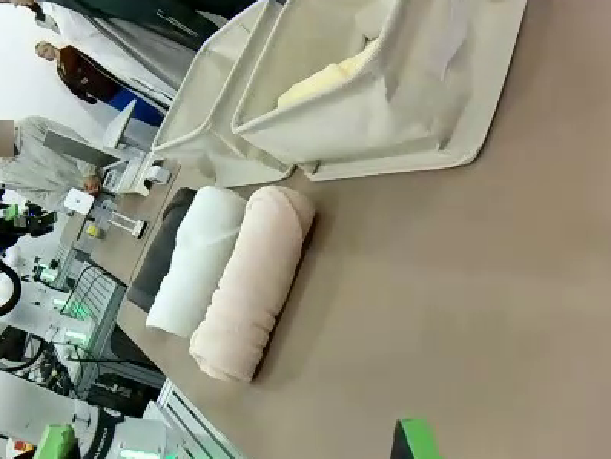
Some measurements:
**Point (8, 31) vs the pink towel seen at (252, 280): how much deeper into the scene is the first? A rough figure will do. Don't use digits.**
three hundred forty-five centimetres

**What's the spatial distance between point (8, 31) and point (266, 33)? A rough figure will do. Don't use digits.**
four hundred thirty-six centimetres

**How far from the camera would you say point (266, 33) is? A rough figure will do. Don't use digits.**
sixty-nine centimetres

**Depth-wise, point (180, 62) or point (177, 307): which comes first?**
point (177, 307)

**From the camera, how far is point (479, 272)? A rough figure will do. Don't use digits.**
thirty-nine centimetres

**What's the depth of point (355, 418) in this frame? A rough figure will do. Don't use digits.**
forty-three centimetres

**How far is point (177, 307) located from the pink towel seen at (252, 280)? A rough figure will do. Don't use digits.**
nineteen centimetres

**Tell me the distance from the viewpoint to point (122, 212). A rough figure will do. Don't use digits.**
two hundred sixty-five centimetres

